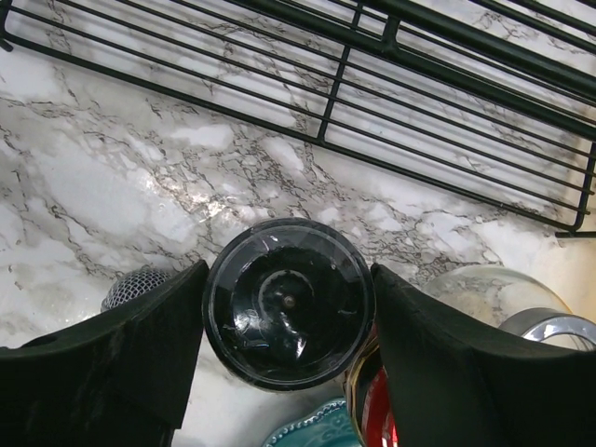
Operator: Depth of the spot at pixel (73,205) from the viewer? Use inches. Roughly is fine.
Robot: 10 in from the camera.
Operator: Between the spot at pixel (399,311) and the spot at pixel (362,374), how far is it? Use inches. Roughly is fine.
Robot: My estimate is 2 in.
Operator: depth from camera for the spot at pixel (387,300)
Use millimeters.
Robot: That's 116 mm.
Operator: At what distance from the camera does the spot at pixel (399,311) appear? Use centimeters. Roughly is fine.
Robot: Estimated at 10 cm.
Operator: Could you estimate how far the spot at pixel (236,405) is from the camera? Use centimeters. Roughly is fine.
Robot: Looks like 25 cm.
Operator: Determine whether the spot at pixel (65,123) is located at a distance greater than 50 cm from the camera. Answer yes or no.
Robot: No.
